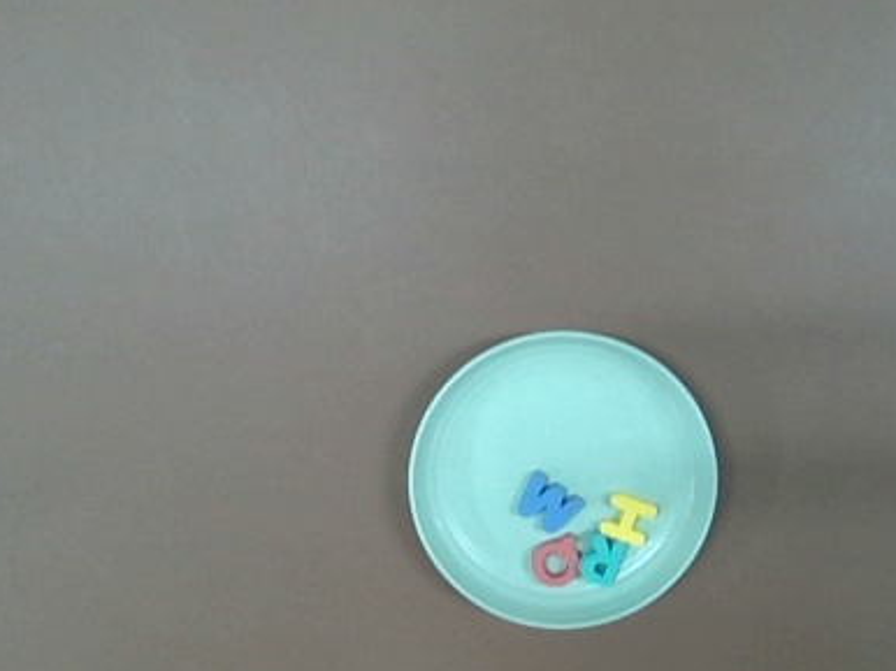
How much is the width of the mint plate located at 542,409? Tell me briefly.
The mint plate located at 542,409 is approximately 200 millimeters in width.
